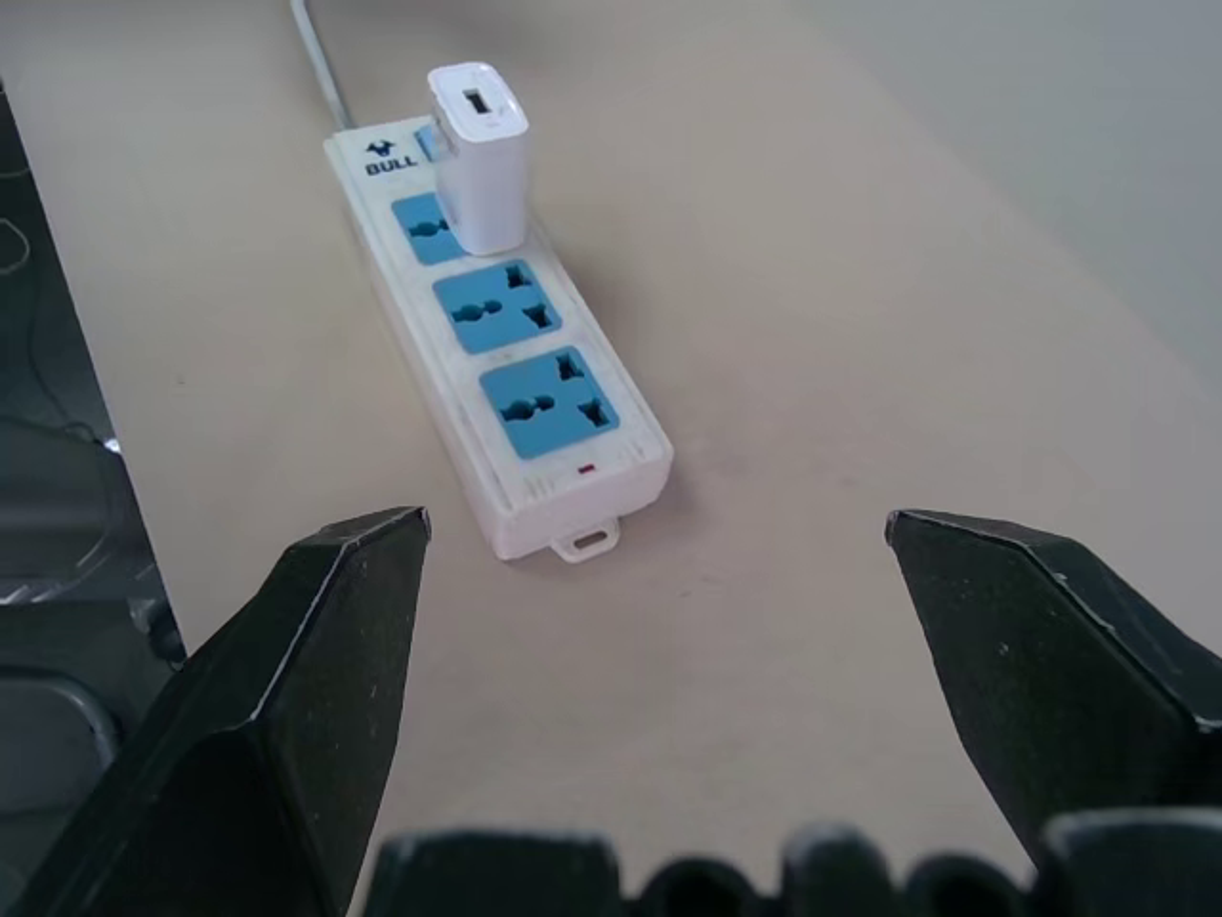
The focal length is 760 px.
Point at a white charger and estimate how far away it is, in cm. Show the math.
Position in the image: (480, 155)
Endpoints: (475, 64), (489, 255)
Apparent size = √((489 - 475)² + (255 - 64)²) = 192 px
True size ≈ 5.7 cm
Distance = focal length × true size / apparent size = 760 × 5.7 / 192 = 22.6 cm
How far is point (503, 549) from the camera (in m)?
0.222
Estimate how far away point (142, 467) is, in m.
0.235
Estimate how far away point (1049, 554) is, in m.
0.073
